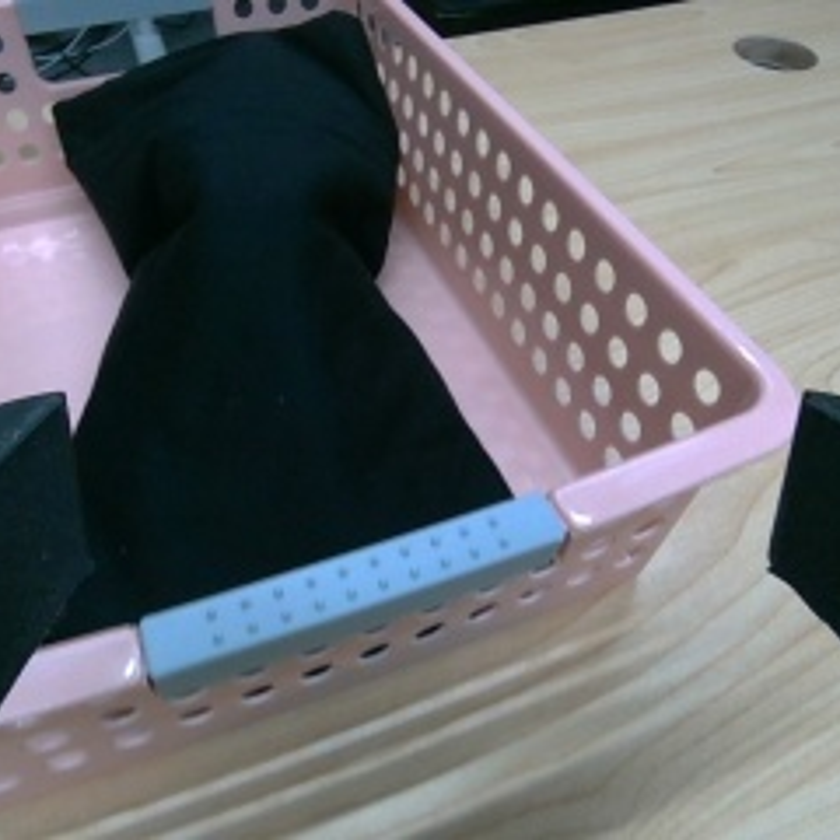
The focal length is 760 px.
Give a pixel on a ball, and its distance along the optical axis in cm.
Can't see any ball
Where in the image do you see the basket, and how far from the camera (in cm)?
656,411, 20.7 cm
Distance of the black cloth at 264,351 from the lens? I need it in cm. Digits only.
20.6
